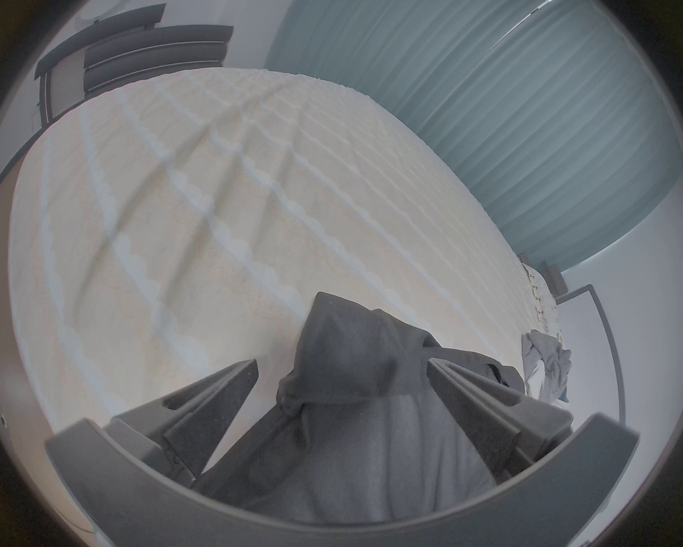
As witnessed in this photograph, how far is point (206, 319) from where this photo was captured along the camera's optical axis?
10.5 cm

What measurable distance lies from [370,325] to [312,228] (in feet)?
0.357

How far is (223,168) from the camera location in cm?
15.6

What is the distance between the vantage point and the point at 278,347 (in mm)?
121

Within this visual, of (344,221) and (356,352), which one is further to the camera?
(344,221)

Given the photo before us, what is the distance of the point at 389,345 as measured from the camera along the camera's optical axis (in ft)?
0.507

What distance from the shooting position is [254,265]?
13.8 cm

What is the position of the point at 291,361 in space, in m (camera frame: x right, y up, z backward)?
(-0.034, -0.063, -0.121)

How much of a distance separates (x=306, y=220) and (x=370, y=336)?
12.8 cm

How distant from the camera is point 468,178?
1.083 m

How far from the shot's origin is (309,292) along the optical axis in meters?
0.151

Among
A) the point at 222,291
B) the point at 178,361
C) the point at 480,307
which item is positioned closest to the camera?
the point at 178,361

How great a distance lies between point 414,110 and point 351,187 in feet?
4.426

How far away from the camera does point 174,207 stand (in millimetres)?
119

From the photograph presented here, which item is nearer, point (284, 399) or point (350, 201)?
point (284, 399)

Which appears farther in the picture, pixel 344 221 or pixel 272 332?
pixel 344 221

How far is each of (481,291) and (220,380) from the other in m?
0.446

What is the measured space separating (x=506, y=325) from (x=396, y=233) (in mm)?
395

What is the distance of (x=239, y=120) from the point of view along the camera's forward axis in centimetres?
20.0

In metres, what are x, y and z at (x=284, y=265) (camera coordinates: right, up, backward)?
(-0.046, 0.006, -0.151)

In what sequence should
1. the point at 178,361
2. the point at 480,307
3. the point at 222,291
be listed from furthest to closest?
1. the point at 480,307
2. the point at 222,291
3. the point at 178,361

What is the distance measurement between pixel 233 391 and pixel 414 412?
0.159 m

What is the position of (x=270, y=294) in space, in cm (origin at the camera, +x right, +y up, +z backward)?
(-5.3, -1.6, -13.5)
